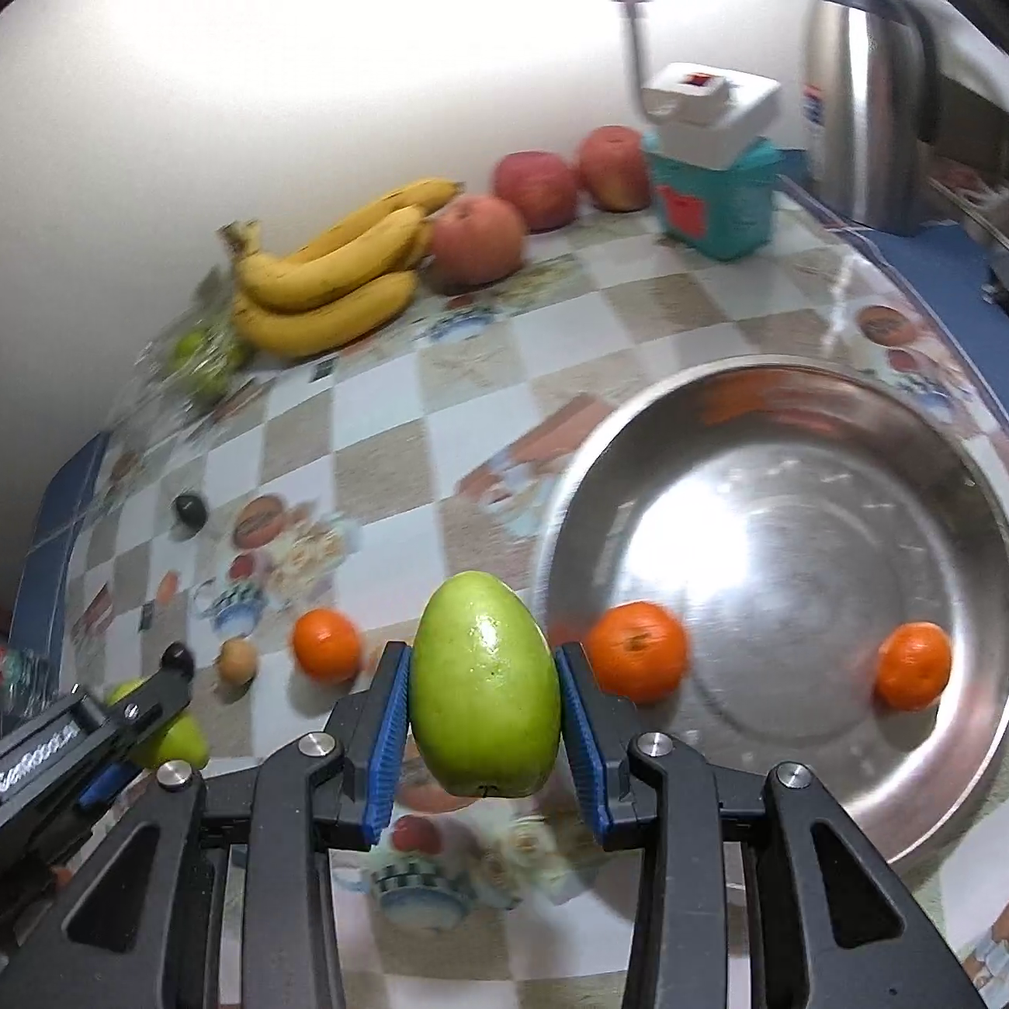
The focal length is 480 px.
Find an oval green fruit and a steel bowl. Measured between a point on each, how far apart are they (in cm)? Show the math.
Oval green fruit: pixel (483, 691), depth: about 9.3 cm
Steel bowl: pixel (789, 506), depth: about 19.0 cm
Offset in the image plane: about 15.2 cm
Depth offset = 19.0 - 9.3 = 9.7 cm
Distance = sqrt(offset in the image plane^2 + depth offset^2) = sqrt(15.2^2 + 9.7^2) = 18.0 cm
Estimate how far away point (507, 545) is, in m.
0.232
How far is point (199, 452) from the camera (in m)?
0.362
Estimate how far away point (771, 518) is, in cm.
19.1
